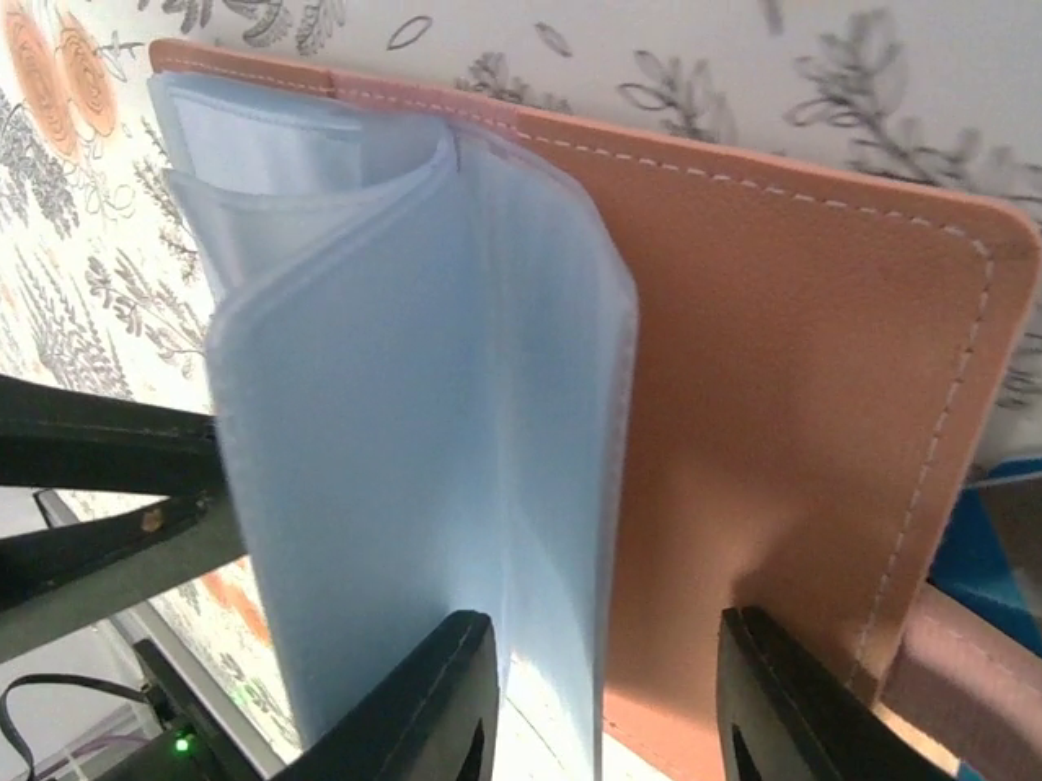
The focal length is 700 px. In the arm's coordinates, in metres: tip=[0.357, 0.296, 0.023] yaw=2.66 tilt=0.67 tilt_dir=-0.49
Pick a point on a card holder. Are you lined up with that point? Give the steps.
Card holder: pixel (419, 341)
Where the gripper would land if it went straight down: (666, 601)
Gap right in the image ≈ -0.024 m
Gap up in the image ≈ 0.042 m
Image right, in the arm's axes = (cos(yaw), sin(yaw)) = (cos(2.66), sin(2.66)) = (-0.886, 0.463)
Image up, in the arm's axes = (-sin(yaw), cos(yaw)) = (-0.463, -0.886)
Move = gap right * image right + gap up * image up = -0.024 * (-0.886, 0.463) + 0.042 * (-0.463, -0.886) = (0.002, -0.048) m
Target = tip + move = (0.357, 0.296) + (0.002, -0.048) = (0.359, 0.248) m
Distance to move = sqrt(0.002^2 + (-0.048)^2) = 0.048 m
Lined up (within 0.02 m)? 0.048 >= 0.02, so no
